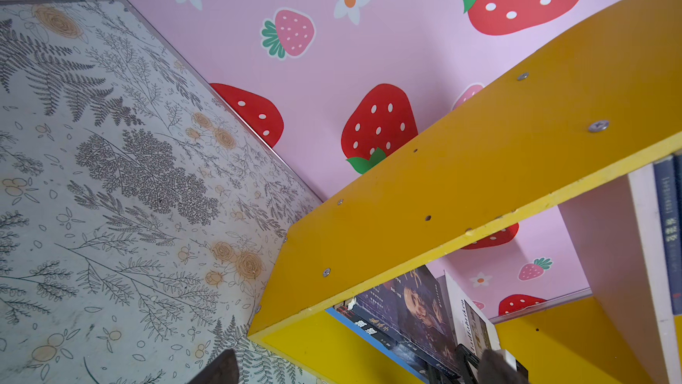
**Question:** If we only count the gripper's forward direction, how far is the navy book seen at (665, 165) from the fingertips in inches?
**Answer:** 3.4 in

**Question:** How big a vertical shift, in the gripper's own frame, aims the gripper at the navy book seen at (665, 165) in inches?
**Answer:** up by 1.7 in

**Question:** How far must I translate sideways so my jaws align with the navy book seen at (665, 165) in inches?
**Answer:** right by 7.3 in

